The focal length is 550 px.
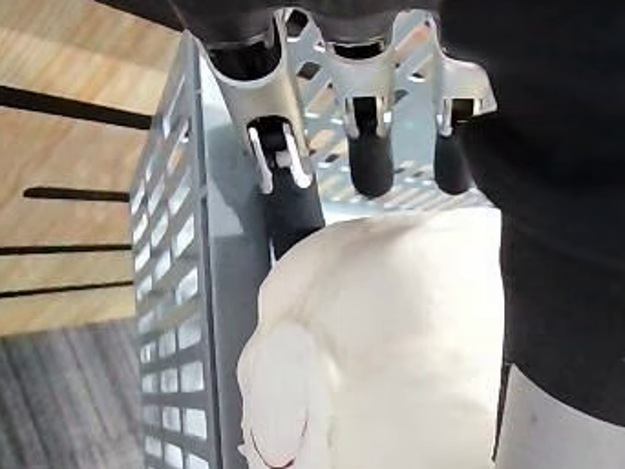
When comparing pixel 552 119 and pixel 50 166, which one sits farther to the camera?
pixel 50 166

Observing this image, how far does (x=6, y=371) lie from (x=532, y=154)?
0.726 meters

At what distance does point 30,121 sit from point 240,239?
11.19 inches

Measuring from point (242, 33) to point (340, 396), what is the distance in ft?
0.243

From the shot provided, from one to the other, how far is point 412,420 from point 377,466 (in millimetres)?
12

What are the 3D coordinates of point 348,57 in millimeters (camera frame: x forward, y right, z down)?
(142, 10, -42)

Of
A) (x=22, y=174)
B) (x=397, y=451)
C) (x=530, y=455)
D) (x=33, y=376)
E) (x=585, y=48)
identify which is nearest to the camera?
(x=585, y=48)

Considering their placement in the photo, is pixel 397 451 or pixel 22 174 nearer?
pixel 397 451

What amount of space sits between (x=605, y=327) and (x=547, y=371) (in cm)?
1.1

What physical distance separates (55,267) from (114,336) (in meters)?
0.216

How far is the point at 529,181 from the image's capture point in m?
0.058

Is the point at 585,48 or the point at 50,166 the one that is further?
the point at 50,166

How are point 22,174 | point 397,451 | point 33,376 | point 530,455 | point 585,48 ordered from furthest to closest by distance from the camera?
point 33,376 > point 22,174 > point 397,451 > point 530,455 > point 585,48

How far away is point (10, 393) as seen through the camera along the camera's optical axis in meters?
0.660

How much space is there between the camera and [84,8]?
35.8 cm

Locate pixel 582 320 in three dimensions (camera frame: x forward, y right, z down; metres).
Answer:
(0.059, 0.031, 0.010)

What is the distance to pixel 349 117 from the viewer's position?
16.2 centimetres

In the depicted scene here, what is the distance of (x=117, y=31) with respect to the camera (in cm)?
37.9

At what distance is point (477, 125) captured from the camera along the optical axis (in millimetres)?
66

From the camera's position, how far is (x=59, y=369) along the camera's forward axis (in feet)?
2.329

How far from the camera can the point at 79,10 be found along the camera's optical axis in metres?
0.356

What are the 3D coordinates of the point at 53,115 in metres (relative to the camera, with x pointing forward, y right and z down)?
(0.417, -0.161, -0.073)

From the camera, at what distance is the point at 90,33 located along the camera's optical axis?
0.373 meters
